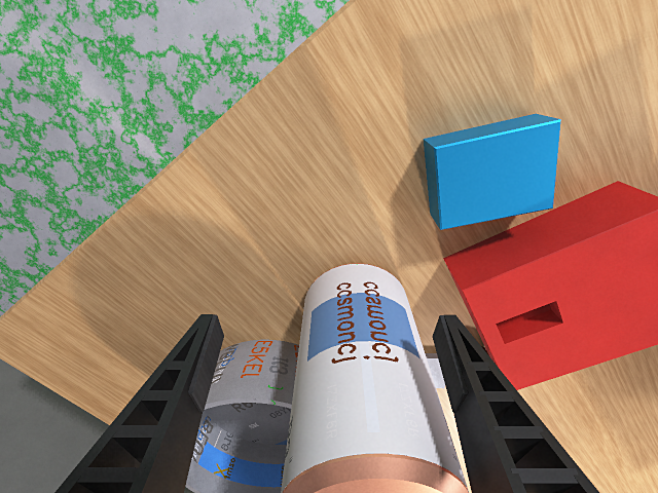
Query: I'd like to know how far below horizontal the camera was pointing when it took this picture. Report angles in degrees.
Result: 62
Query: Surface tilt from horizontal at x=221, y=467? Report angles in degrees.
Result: 87
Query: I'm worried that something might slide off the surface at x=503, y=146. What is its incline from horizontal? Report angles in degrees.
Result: 0
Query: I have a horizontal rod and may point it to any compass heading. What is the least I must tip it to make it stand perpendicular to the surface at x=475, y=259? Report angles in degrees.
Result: 0
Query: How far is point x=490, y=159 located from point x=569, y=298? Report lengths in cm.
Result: 8.7
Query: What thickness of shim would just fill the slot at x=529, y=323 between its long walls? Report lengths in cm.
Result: 1.7
